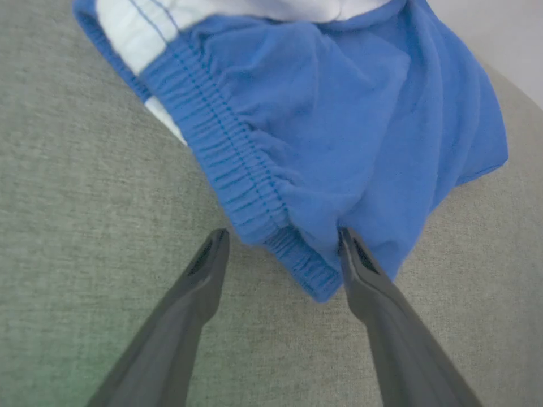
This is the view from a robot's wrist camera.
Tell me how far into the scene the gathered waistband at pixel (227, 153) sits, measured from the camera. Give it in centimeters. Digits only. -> 9.4
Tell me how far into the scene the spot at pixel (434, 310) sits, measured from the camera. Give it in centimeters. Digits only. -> 15.3
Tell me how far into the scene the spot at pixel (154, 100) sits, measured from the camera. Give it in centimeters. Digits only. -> 10.6
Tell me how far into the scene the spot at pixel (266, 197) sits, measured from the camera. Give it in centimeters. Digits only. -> 9.4
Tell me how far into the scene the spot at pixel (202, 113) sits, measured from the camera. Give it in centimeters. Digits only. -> 9.4
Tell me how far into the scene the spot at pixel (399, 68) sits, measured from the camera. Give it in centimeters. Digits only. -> 13.9
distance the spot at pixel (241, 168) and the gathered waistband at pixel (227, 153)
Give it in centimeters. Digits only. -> 0.7
